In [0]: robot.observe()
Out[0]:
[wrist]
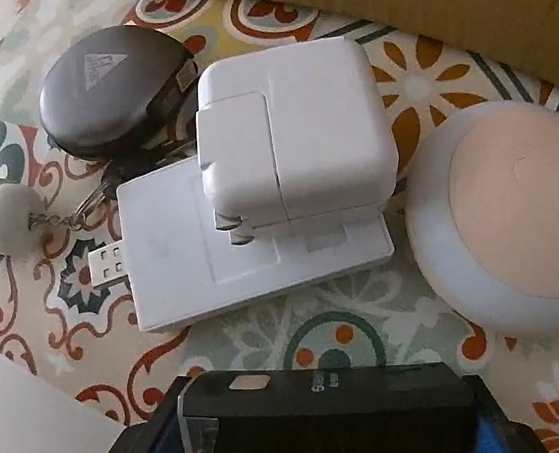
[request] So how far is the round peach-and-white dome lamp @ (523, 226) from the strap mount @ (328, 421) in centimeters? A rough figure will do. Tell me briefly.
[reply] Around 7 cm, point to point.
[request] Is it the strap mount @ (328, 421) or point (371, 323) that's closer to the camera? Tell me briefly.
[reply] The strap mount @ (328, 421), it seems.
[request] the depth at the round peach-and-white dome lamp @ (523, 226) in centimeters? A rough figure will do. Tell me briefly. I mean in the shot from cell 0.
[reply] Roughly 9 cm.
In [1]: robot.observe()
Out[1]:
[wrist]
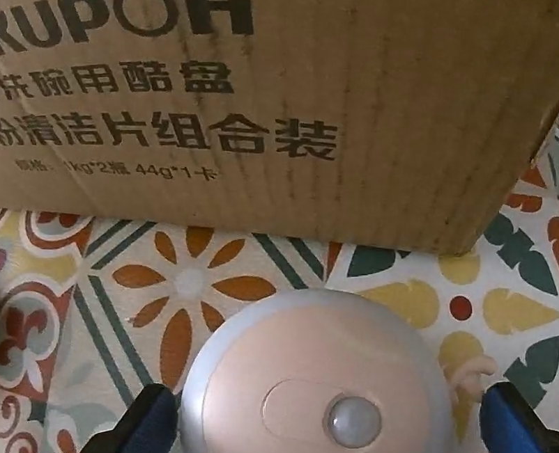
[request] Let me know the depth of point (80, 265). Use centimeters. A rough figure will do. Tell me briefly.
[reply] 15 cm or so.
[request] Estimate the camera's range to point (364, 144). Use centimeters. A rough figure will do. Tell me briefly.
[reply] Roughly 9 cm from the viewpoint.
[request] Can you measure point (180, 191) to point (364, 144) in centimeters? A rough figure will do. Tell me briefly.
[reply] I get 6 cm.
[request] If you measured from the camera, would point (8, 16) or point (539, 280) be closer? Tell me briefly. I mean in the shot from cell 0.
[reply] Point (539, 280), it seems.
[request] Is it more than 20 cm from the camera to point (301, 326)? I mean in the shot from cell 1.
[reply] no
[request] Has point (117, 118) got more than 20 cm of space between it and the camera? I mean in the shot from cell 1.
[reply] no
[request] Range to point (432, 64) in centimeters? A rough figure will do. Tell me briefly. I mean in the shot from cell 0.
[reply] Looks like 15 cm.
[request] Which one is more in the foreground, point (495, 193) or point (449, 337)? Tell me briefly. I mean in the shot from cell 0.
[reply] Point (495, 193).
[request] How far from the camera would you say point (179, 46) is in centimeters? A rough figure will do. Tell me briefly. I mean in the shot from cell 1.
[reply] Maybe 8 cm.
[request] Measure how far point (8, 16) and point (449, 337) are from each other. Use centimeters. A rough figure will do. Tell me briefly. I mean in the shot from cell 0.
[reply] Around 30 cm, point to point.
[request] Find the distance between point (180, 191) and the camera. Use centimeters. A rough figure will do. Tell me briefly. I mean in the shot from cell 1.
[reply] Around 13 cm.
